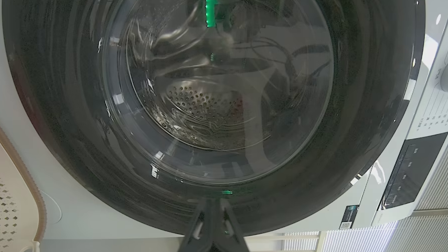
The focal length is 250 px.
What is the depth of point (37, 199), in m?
0.439
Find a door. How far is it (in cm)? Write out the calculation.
Pixel: (66, 138)
Endpoints: (26, 112), (400, 112)
Span in the image = 400 - 26 = 374 px
Actual span ≈ 51.9 cm
Distance = focal length × actual span / span in the image = 250 × 51.9 / 374 = 34.7 cm
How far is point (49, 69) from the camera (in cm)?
32.4
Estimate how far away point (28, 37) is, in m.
0.303
